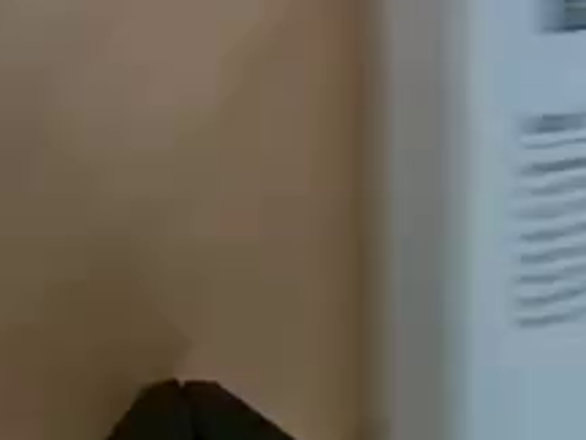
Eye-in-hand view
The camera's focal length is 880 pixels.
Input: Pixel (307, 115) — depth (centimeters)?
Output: 11.0 centimeters
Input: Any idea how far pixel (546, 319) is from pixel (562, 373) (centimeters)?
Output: 0.8 centimeters
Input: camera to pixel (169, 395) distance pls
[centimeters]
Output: 10.1 centimeters
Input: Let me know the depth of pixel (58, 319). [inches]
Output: 3.8 inches
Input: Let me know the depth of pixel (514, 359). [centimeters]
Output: 11.8 centimeters
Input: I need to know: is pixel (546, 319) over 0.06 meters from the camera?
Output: yep
